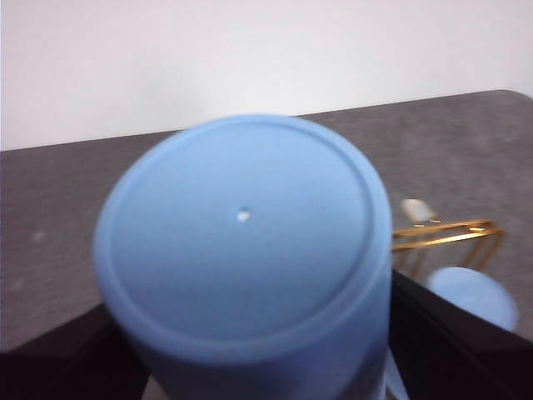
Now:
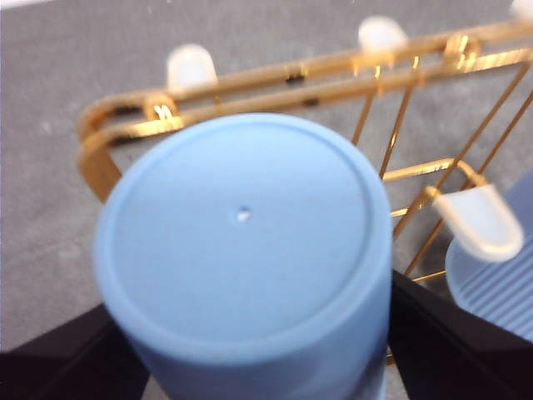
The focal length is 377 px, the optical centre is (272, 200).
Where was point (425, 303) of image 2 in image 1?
on the gripper
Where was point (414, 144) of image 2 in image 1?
hidden
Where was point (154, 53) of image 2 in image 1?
hidden
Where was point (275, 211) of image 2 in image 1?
moved
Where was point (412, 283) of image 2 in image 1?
on the gripper
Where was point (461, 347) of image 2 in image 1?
on the gripper
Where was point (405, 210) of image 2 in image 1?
hidden
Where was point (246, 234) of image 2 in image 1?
moved
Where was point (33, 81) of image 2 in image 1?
[95, 199]
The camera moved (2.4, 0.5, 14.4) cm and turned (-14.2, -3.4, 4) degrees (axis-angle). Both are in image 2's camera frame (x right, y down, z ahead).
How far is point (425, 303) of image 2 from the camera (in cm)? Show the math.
Same point in image 1: it moves with the camera, so can't triangulate
Estimated depth ≈ 9.9 cm
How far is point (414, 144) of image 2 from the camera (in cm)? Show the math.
Same point in image 1: hidden, so can't triangulate
Estimated depth ≈ 32.8 cm
